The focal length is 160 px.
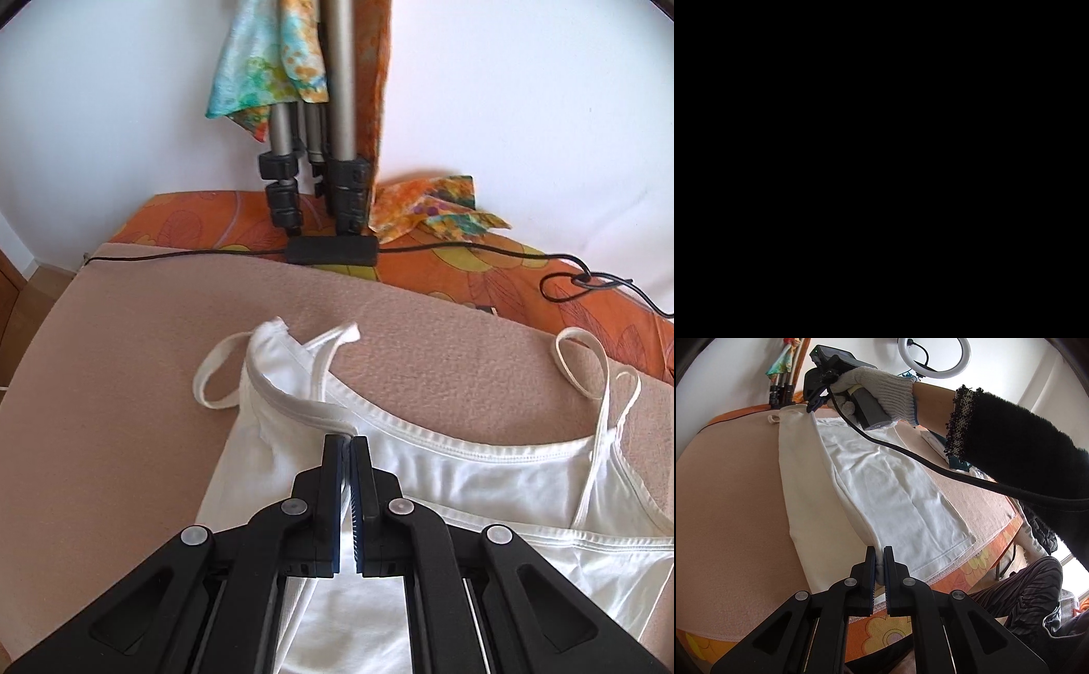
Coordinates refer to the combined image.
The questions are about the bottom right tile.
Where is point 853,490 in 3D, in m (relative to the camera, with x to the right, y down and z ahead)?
(-0.037, -0.027, 0.219)

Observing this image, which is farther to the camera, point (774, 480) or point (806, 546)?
point (774, 480)

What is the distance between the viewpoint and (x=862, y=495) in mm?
221

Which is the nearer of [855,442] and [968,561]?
[968,561]

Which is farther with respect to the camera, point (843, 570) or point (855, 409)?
point (855, 409)

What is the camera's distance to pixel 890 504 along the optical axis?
232 mm

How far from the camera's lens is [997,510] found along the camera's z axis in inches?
15.97

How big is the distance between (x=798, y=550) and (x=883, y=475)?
0.180m

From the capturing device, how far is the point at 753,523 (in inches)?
5.56

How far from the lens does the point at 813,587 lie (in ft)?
0.424

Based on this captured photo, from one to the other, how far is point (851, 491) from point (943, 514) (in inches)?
6.43

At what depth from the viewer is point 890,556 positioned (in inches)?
4.25

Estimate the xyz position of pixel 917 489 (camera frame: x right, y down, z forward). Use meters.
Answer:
(0.068, -0.036, 0.276)

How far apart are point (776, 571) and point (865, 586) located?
10.8cm

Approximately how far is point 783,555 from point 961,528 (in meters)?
0.277

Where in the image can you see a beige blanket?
(727, 498)

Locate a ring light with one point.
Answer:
(934, 356)

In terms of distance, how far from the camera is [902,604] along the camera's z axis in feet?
0.221

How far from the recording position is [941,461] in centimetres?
42.9
